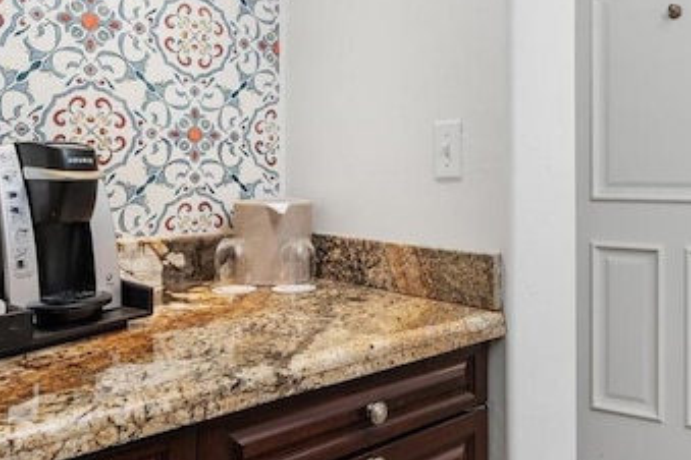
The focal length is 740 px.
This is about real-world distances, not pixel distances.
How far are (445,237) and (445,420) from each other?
0.34 m

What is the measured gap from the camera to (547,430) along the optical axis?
1411mm

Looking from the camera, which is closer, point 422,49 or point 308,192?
point 422,49

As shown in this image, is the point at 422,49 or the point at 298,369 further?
the point at 422,49

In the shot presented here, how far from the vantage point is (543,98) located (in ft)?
4.41

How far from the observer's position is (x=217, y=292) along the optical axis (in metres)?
1.51

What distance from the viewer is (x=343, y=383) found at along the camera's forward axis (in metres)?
1.11

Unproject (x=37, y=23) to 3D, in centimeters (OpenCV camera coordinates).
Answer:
(-54, -37, 138)

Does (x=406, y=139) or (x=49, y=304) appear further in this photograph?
(x=406, y=139)

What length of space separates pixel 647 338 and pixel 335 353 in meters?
1.81

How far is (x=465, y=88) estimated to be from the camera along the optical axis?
4.44 ft

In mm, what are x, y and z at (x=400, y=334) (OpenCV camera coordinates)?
(88, 162, 1173)

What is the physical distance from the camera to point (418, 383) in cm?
122

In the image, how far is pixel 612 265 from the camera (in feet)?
8.50

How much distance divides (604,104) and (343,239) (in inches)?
54.4

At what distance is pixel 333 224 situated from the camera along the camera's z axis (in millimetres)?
1663

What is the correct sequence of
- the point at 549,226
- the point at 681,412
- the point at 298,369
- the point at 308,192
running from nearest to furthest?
the point at 298,369, the point at 549,226, the point at 308,192, the point at 681,412

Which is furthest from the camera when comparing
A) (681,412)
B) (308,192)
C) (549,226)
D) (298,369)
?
(681,412)

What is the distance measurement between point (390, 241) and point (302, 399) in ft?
1.73

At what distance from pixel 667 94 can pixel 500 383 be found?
4.97 feet

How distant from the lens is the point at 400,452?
3.94ft

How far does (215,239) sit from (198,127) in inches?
9.6

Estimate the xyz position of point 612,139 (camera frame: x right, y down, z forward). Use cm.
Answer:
(95, -32, 253)
